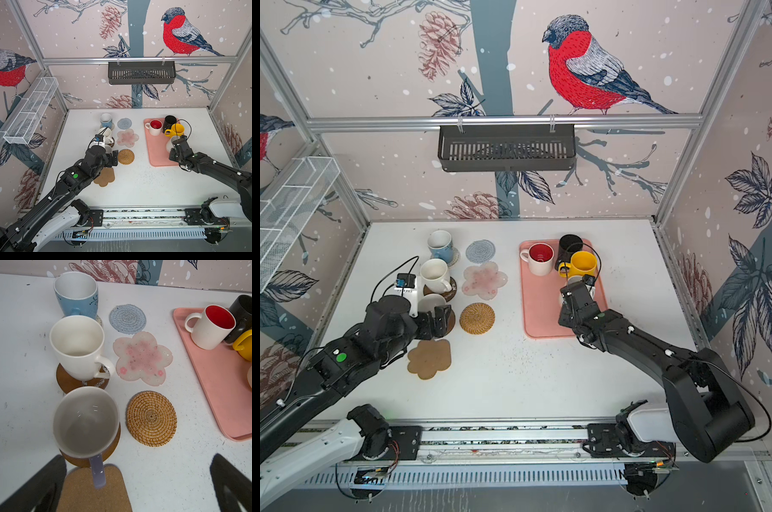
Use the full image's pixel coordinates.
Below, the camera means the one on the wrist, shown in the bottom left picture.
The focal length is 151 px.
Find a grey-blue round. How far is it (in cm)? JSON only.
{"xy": [127, 318], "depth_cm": 42.8}
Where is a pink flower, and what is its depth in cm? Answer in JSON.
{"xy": [142, 357], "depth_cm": 37.8}
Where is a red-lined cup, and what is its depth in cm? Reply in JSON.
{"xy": [209, 330], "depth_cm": 37.5}
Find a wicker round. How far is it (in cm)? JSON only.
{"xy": [151, 418], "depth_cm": 31.0}
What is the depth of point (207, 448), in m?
0.306
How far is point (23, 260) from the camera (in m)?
0.441
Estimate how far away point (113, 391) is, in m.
0.327
